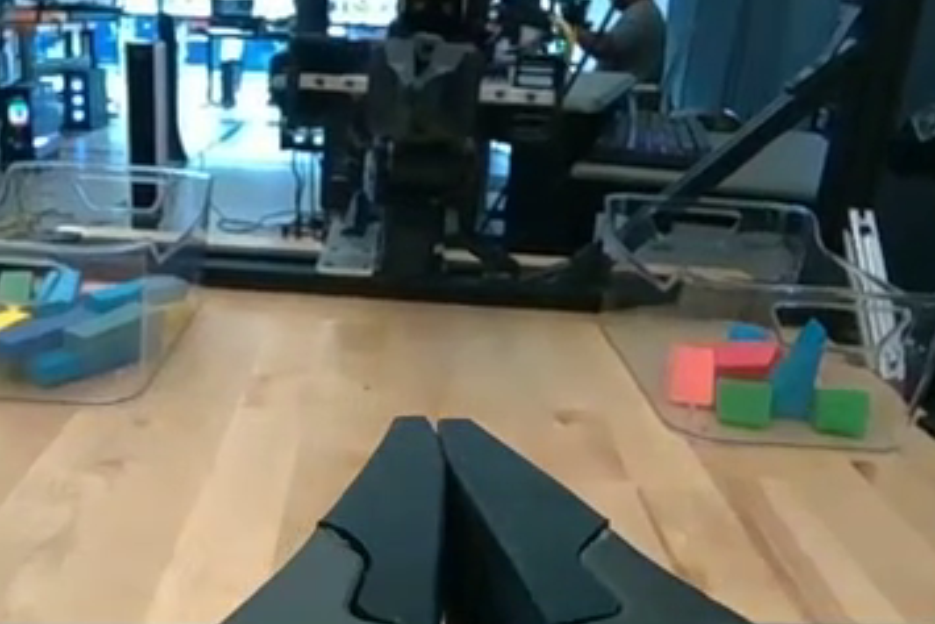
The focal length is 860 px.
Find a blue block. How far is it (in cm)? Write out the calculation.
Pixel: (796, 369)
Endpoints: (786, 416), (807, 323)
Apparent span = √((807 - 786)² + (416 - 323)²) = 95 px
True span ≈ 6.2 cm
Depth = focal length × true span / apparent span = 860 × 6.2 / 95 = 56.1 cm
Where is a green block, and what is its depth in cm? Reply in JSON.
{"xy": [744, 396], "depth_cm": 53.2}
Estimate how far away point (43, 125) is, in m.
4.570
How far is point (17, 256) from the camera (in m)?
0.506
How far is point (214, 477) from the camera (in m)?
0.460
